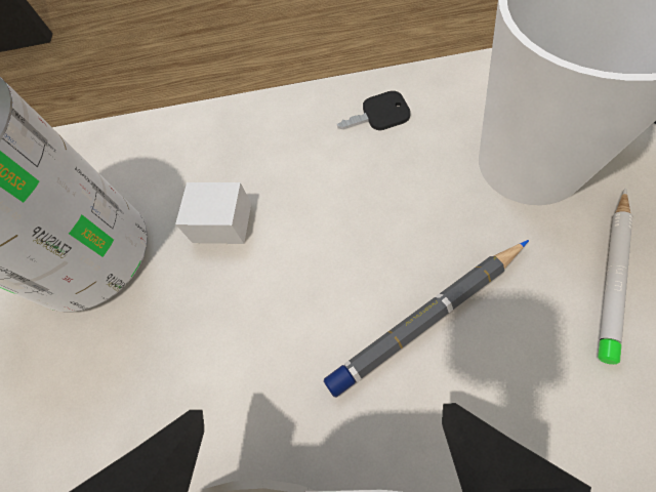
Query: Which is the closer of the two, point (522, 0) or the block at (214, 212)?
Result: It looks like point (522, 0) is nearer.
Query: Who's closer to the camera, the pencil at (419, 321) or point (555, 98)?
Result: Should be point (555, 98).
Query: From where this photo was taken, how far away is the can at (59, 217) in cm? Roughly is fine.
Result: The depth is 18 centimeters.
